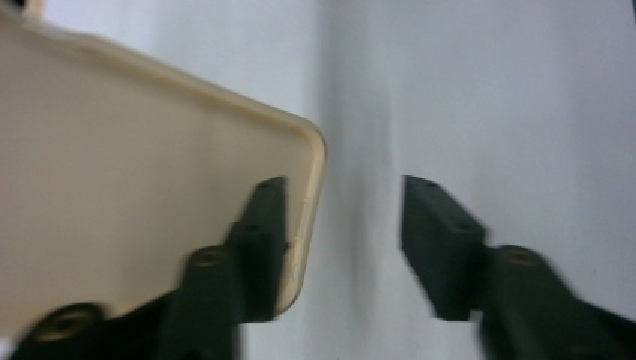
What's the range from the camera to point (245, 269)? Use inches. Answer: approx. 2.9 in
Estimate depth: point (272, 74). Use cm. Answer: approx. 22.9 cm
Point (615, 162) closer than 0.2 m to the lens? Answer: yes
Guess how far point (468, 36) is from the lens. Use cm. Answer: approx. 17.8 cm
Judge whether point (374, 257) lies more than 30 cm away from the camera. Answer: no
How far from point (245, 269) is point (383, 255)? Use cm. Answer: approx. 11.9 cm
